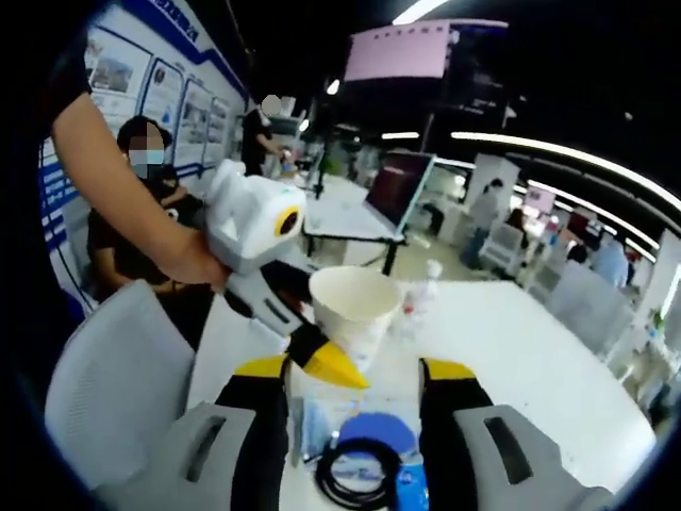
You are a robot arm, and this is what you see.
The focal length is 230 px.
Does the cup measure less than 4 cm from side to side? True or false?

false

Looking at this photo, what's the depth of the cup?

around 16.4 cm

